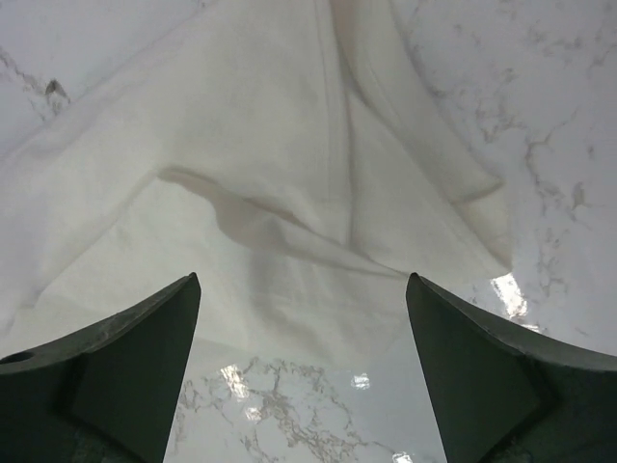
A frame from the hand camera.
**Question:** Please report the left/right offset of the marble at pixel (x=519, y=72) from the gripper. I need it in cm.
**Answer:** Best guess: 10.8 cm to the right.

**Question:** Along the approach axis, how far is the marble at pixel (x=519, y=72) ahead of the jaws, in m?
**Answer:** 0.098 m or so.

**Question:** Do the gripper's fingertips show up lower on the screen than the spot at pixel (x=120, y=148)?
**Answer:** Yes.

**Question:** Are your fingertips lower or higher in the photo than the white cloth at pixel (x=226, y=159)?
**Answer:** The fingertips are lower in the photo.

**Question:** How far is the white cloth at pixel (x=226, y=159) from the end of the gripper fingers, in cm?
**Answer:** 12.1 cm in a straight line.

